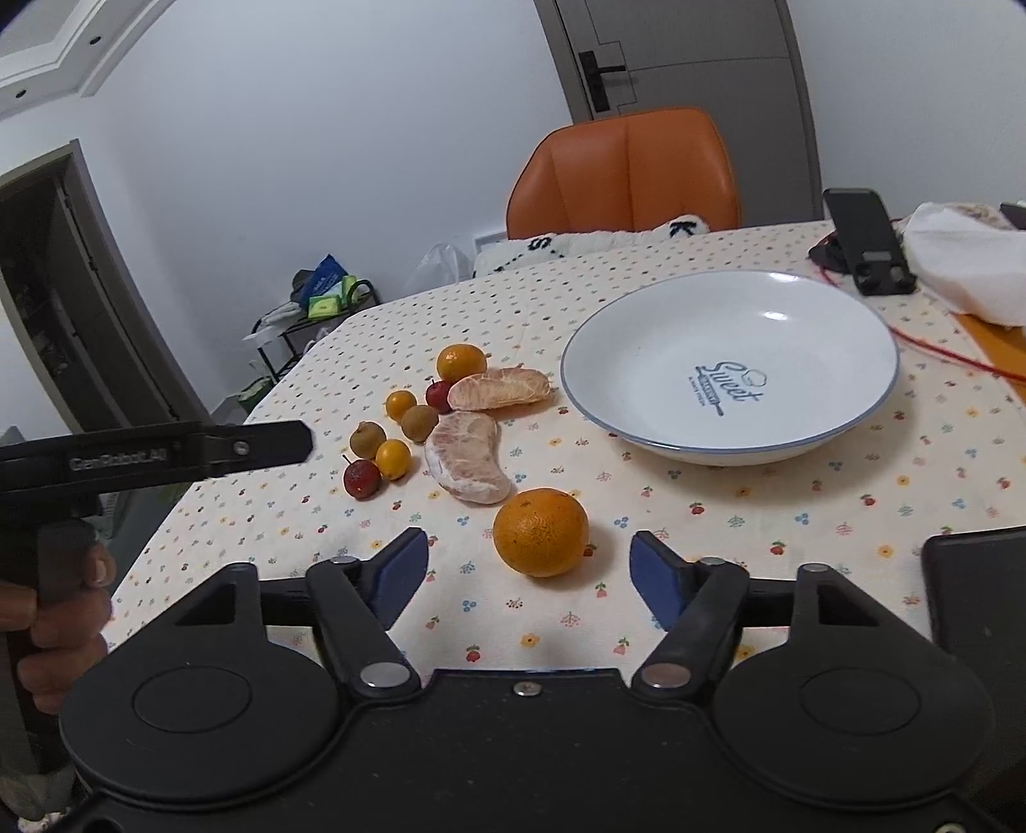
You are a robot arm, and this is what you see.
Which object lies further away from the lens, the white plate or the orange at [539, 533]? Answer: The white plate
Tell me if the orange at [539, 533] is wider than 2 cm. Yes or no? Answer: Yes
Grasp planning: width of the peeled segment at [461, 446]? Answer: 4.2 cm
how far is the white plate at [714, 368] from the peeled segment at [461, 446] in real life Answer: 16.9 cm
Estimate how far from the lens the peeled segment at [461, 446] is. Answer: 29.0 cm
